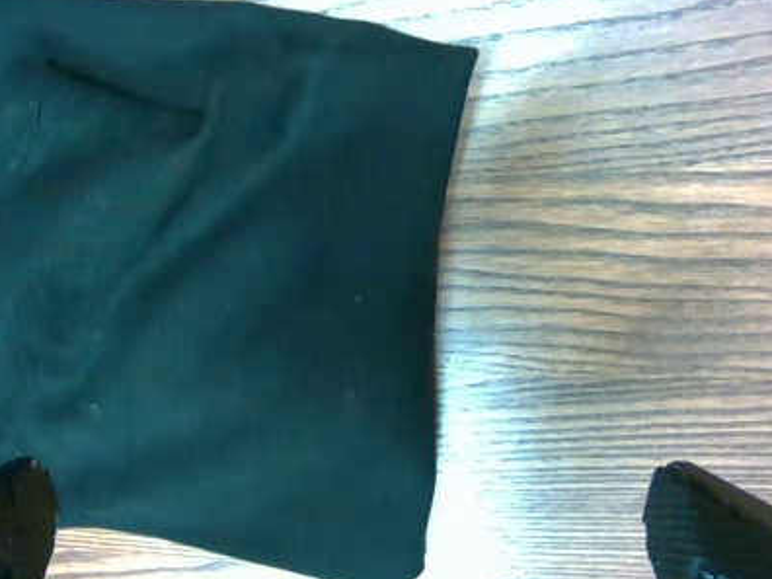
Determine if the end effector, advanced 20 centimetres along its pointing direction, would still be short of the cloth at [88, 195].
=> No.
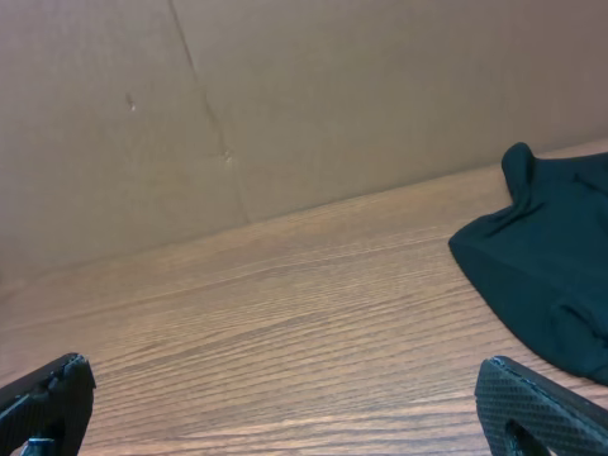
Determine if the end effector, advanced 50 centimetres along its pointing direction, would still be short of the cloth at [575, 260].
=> No.
